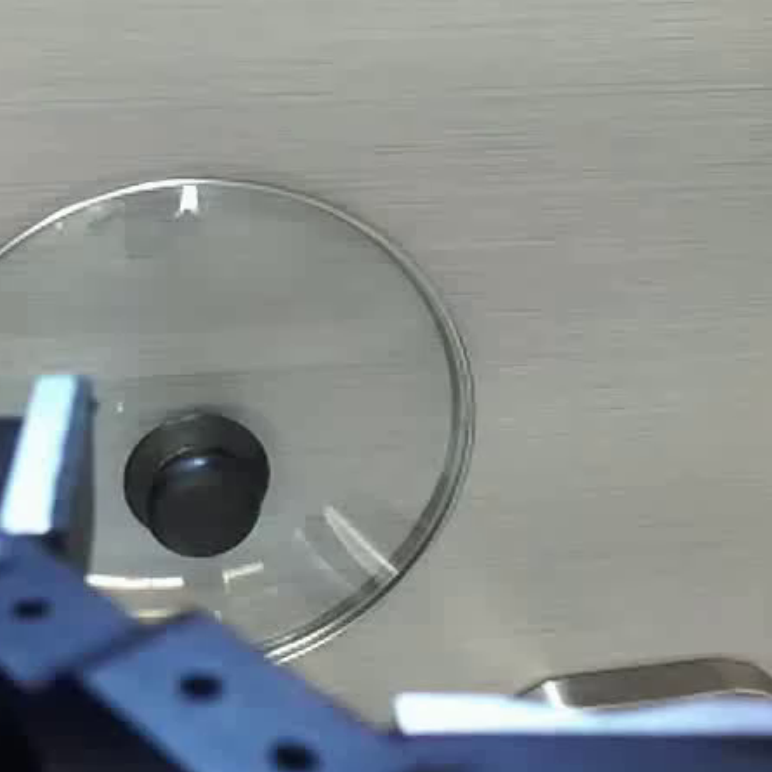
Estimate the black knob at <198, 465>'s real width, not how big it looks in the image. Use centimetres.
My estimate is 5.6 centimetres.
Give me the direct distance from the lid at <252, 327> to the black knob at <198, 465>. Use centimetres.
I get 6.9 centimetres.
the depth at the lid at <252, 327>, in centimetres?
Estimated at 53.1 centimetres.
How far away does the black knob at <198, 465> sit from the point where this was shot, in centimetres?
It's 49.1 centimetres away.
